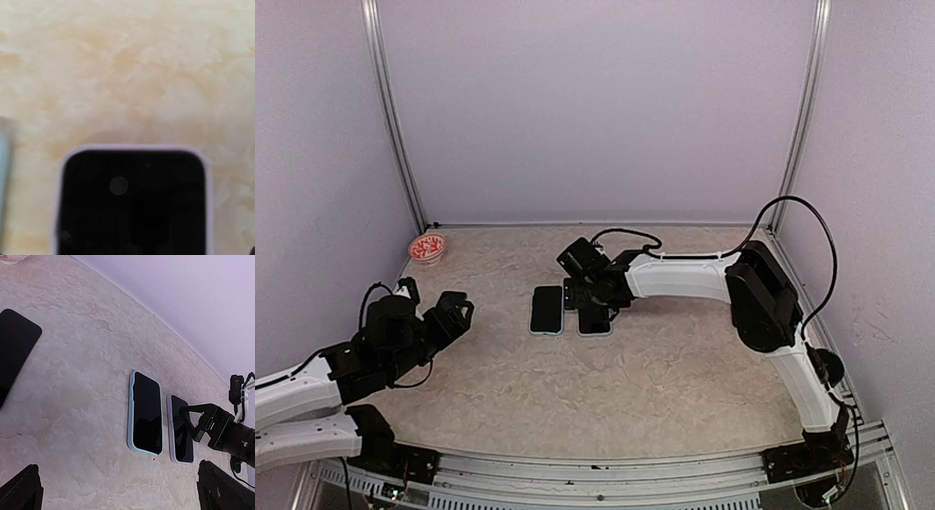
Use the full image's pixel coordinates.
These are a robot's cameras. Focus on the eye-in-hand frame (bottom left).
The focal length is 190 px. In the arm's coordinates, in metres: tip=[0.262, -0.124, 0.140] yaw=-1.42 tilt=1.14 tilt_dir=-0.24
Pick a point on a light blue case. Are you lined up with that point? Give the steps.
Light blue case: pixel (130, 424)
Going straight down, the gripper lands at: (43, 477)
Error right in the picture ~ 0.127 m
Error up in the picture ~ 0.090 m
Picture right, in the arm's axes = (cos(yaw), sin(yaw)) = (cos(-1.42), sin(-1.42)) = (0.150, -0.989)
Picture up, in the arm's axes = (-sin(yaw), cos(yaw)) = (0.989, 0.150)
Move = error right * picture right + error up * picture up = 0.127 * (0.150, -0.989) + 0.090 * (0.989, 0.150) = (0.108, -0.112) m
New position = tip + move = (0.262, -0.124) + (0.108, -0.112) = (0.370, -0.236) m
Distance to move = sqrt(0.108**2 + (-0.112)**2) = 0.156 m
Lined up (within 0.02 m)? 0.156 >= 0.02, so no
